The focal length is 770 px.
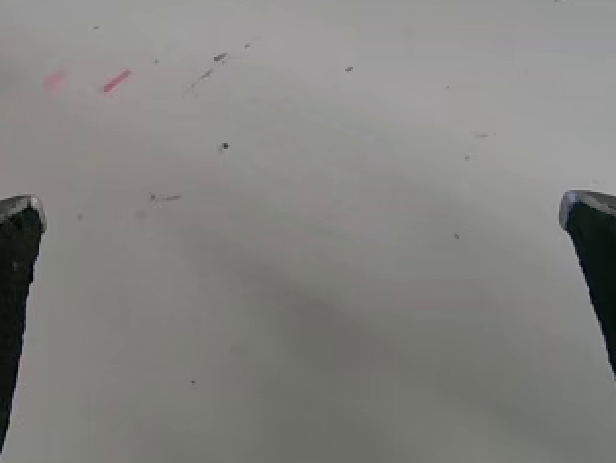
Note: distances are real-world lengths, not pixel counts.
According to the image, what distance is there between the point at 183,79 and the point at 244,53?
2.0 cm

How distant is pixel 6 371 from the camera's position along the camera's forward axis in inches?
3.40

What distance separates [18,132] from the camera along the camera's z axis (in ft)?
0.68

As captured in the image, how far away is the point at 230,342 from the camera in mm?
162

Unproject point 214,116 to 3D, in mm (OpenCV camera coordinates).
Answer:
(-26, -32, 210)

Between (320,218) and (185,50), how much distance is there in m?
0.08

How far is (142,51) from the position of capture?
0.23 metres

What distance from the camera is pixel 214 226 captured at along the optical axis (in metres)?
0.19

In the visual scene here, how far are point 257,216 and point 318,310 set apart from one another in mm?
33

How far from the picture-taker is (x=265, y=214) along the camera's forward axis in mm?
188

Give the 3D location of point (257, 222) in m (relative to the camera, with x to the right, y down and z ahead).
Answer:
(-0.012, -0.002, 0.186)

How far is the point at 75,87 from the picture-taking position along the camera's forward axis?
0.22m

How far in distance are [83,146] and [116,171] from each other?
0.048 feet

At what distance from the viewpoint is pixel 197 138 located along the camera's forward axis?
205 mm

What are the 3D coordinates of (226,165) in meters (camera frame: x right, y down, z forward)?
(-0.021, -0.017, 0.199)

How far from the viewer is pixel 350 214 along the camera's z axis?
186mm
